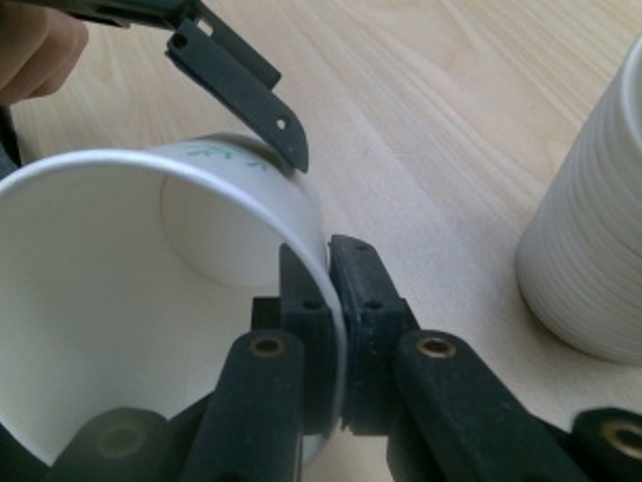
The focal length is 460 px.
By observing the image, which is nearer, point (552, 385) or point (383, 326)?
point (383, 326)

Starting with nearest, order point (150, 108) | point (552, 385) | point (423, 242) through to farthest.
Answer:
1. point (552, 385)
2. point (423, 242)
3. point (150, 108)

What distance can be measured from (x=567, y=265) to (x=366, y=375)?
0.098 meters

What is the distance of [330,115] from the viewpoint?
246mm

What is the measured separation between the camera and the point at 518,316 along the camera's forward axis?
0.190 metres

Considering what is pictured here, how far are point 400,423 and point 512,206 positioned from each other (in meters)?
0.159

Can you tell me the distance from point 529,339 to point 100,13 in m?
0.181

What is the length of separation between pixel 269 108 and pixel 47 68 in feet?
0.309

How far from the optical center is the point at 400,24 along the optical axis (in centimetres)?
26.4

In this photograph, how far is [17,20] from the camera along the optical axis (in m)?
0.119

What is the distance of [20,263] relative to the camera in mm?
82

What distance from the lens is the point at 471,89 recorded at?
23.8cm

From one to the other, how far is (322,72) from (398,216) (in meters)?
0.100

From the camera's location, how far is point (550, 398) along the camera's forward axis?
177mm

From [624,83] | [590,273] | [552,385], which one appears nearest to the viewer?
[624,83]

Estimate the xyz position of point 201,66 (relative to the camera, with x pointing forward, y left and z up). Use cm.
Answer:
(9.9, 2.6, 3.8)

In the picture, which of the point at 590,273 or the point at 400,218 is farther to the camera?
the point at 400,218

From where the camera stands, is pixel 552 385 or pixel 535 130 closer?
pixel 552 385

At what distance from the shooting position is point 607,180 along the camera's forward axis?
0.377 feet

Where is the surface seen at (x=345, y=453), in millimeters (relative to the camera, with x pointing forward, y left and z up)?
(178, -9, -82)

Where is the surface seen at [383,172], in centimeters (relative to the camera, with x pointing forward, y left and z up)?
(22.7, -3.0, 3.3)

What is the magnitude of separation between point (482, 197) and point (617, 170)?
0.340 ft

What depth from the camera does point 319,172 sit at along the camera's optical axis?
233 millimetres
